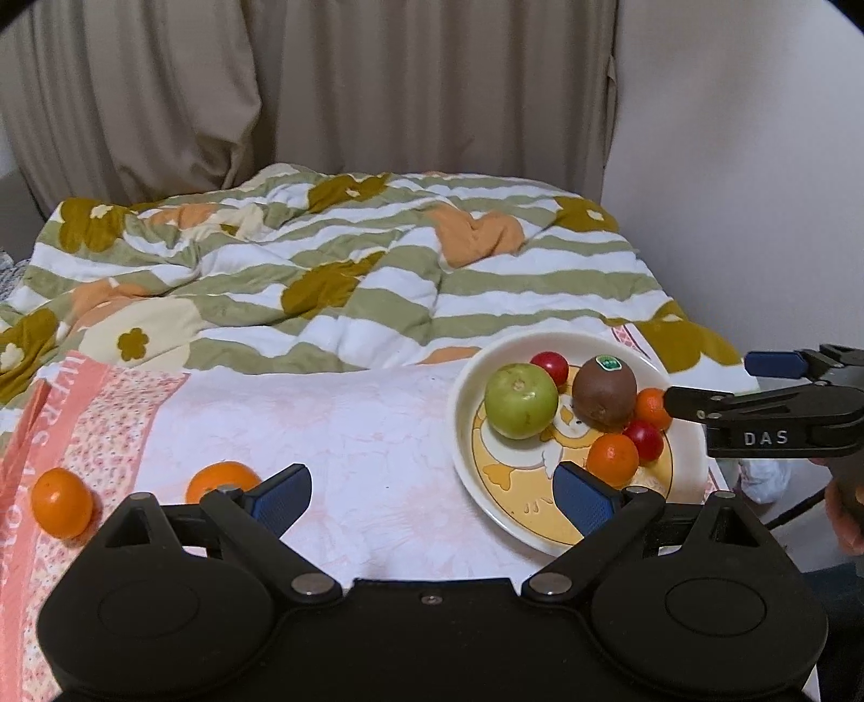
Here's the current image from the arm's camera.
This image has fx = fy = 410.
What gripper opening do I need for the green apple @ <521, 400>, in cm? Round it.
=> about 5 cm
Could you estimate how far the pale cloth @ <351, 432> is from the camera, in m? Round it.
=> about 0.30 m
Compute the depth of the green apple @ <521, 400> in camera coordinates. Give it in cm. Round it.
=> about 26 cm
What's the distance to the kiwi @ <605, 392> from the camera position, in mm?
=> about 280 mm
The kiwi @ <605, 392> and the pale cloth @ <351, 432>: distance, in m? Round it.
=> about 0.19 m
